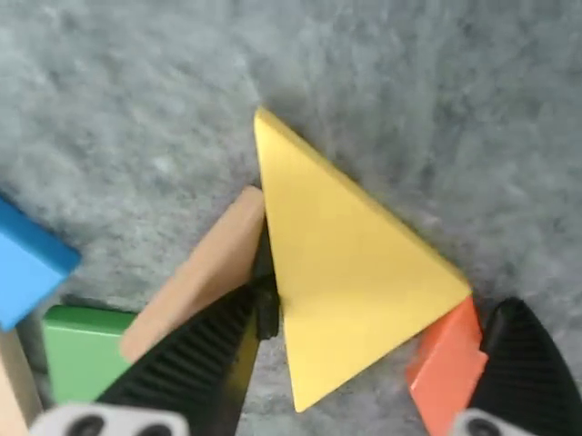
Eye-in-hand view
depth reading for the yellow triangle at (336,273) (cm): 10.2
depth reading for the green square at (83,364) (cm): 12.1
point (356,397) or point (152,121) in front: point (152,121)
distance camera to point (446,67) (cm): 8.2
